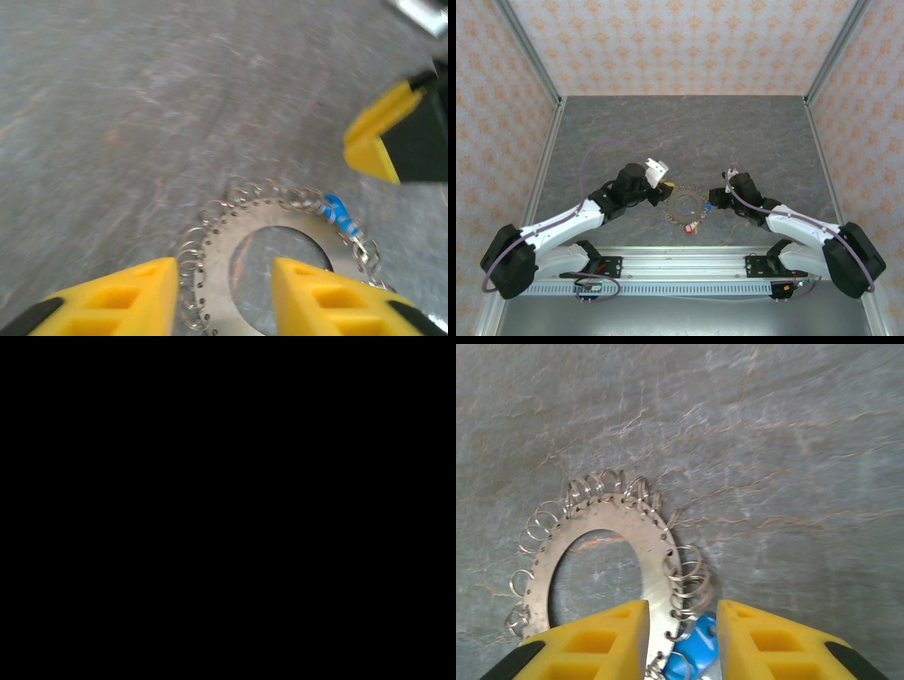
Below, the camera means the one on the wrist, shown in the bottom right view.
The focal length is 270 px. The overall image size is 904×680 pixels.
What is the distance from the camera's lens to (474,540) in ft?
0.913

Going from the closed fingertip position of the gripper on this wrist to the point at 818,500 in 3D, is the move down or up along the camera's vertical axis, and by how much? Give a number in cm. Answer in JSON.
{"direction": "up", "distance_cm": 4.0}

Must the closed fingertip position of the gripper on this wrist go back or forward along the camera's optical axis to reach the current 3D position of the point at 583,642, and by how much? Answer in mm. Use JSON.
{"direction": "back", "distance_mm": 22}

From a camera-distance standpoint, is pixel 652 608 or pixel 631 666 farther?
pixel 652 608

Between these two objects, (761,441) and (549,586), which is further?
(549,586)

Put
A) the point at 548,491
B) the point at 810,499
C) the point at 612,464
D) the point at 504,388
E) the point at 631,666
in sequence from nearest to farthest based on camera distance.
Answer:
the point at 631,666, the point at 810,499, the point at 612,464, the point at 548,491, the point at 504,388

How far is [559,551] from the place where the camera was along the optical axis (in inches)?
8.29

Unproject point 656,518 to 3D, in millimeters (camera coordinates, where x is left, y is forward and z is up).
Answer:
(17, 178, -5)

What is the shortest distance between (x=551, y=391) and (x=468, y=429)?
16.2 centimetres

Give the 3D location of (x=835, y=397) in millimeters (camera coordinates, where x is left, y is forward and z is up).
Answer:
(-82, 145, 60)

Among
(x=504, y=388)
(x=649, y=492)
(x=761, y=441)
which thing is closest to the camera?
(x=761, y=441)

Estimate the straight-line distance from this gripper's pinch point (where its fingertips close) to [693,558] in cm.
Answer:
6.7

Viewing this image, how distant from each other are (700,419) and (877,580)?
134 millimetres

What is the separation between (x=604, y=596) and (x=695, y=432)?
0.125 metres

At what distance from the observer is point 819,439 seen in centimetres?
14.3

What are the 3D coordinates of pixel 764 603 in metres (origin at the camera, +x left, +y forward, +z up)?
(-0.040, 0.136, -0.047)

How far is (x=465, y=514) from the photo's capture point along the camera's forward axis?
300 millimetres

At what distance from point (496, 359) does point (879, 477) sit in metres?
0.459

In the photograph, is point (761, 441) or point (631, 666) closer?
point (631, 666)

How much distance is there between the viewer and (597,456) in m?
0.221

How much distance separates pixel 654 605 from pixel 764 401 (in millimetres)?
138

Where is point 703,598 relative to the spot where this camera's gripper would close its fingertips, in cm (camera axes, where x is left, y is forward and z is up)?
(-1.1, 5.8, -1.4)

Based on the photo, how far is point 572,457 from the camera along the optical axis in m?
0.236

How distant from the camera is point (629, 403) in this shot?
0.219 m

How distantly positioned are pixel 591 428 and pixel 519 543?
12.0cm

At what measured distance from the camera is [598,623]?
0.072 metres

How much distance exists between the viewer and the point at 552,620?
0.200 metres
